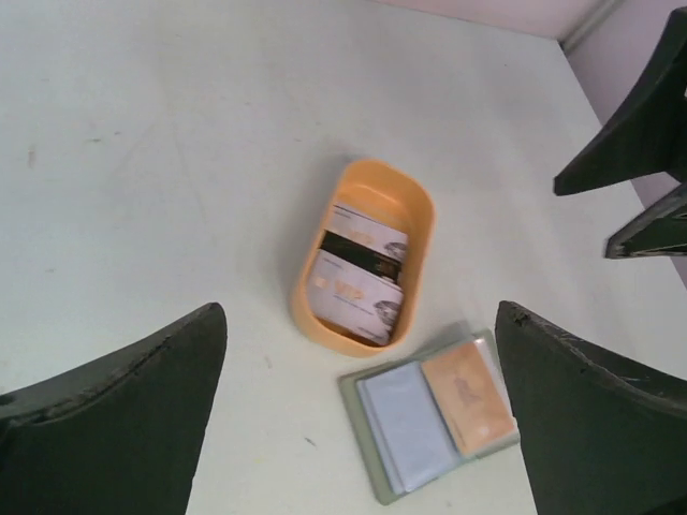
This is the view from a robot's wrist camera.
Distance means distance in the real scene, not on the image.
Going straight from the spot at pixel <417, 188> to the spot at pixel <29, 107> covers 34.9 cm.
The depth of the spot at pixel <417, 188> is 46.9 cm.
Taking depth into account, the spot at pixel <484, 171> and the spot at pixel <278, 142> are 26.7 cm apart.
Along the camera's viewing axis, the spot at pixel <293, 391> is 37.8 cm out.
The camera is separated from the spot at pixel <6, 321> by 32.5 cm.
